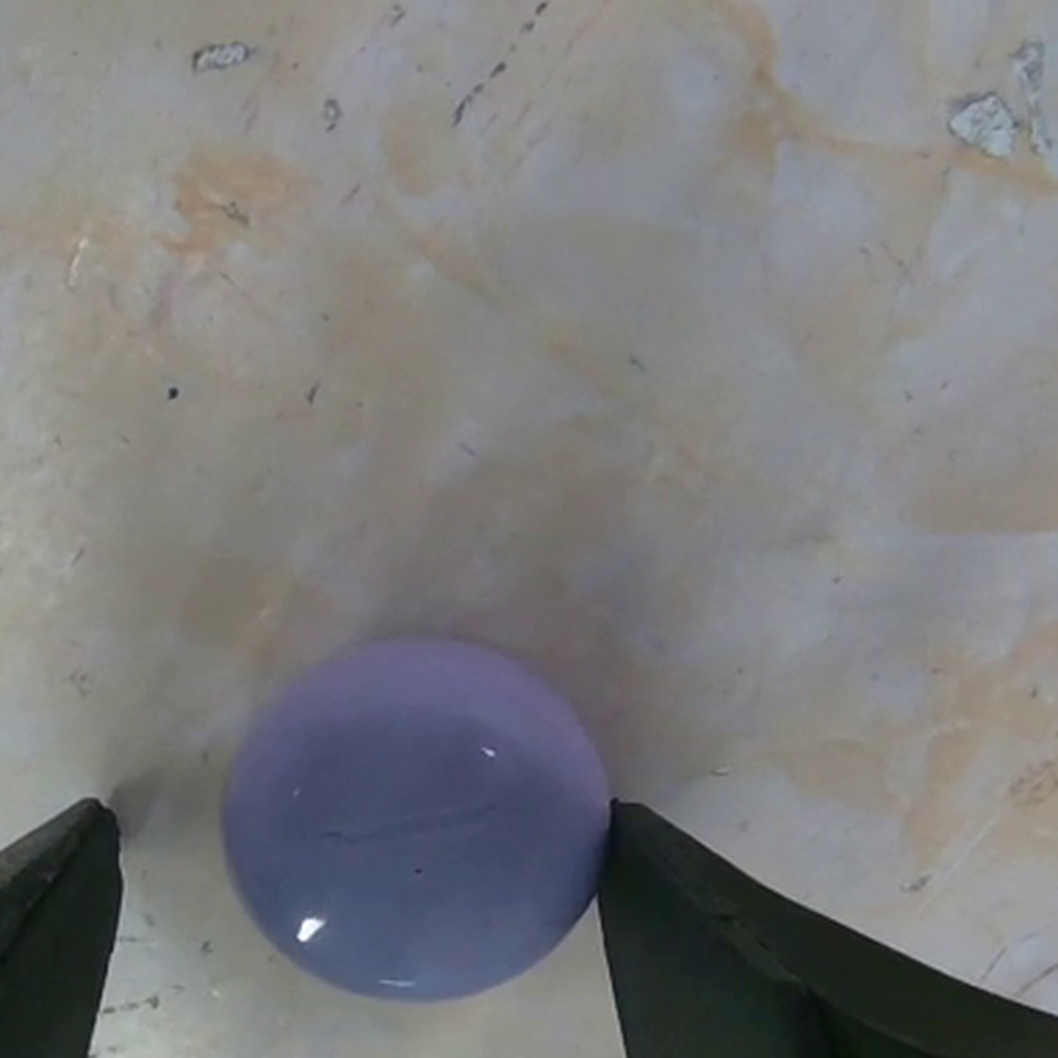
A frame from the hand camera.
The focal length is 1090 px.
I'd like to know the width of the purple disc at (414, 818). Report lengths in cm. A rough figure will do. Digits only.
5
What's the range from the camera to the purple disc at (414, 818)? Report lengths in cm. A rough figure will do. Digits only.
13
